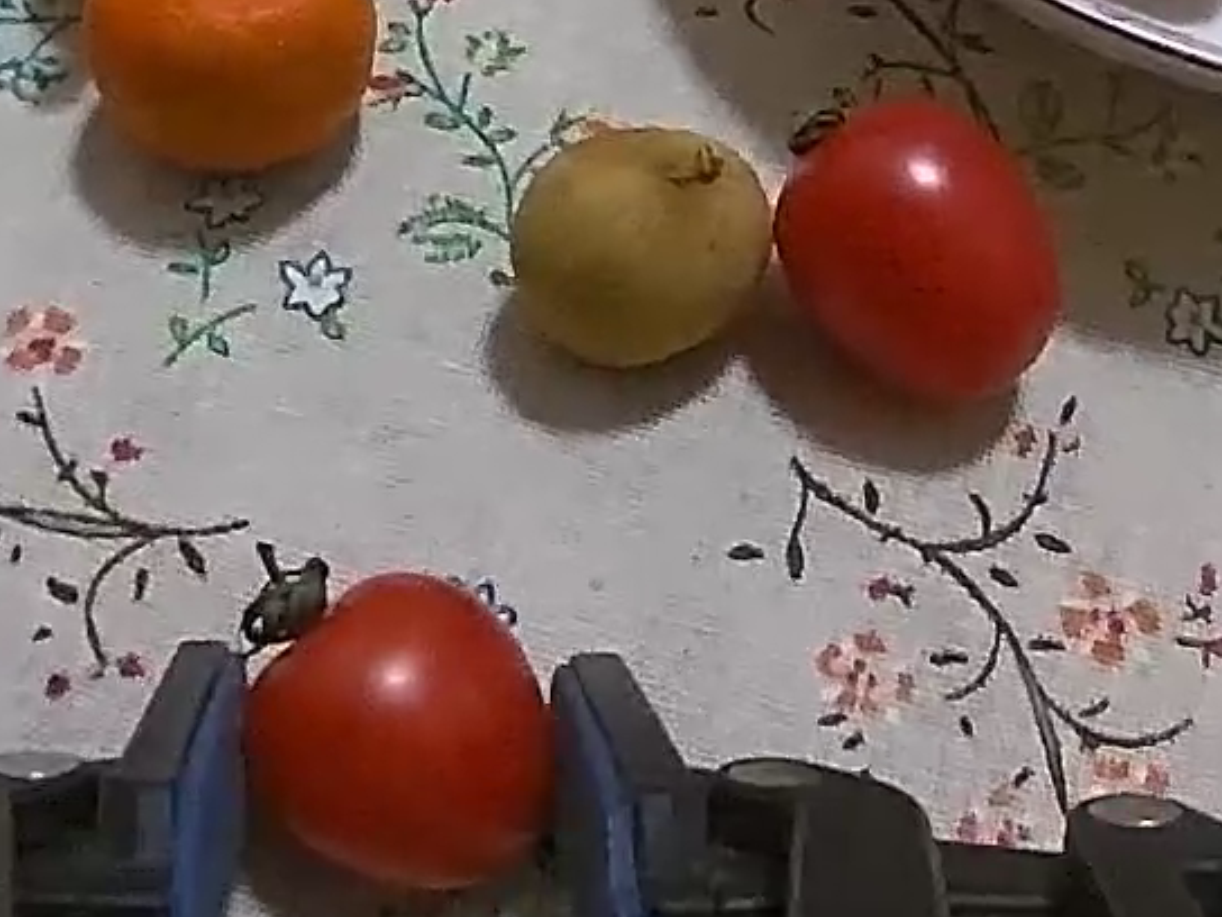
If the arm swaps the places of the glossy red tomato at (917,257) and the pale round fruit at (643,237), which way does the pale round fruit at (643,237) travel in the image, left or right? right
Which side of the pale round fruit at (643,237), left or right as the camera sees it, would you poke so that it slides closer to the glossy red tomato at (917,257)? left
